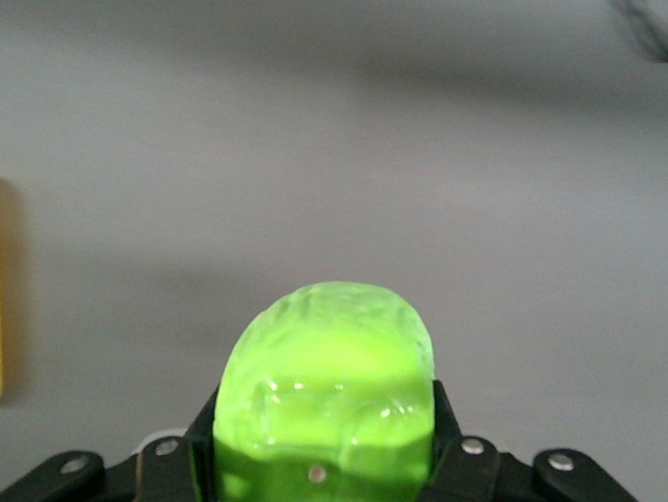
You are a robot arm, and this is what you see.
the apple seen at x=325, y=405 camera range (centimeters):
11.8
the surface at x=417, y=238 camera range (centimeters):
49.8
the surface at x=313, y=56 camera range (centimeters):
47.2
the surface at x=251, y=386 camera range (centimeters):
12.2
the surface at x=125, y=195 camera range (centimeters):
50.2
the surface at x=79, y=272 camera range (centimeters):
51.8
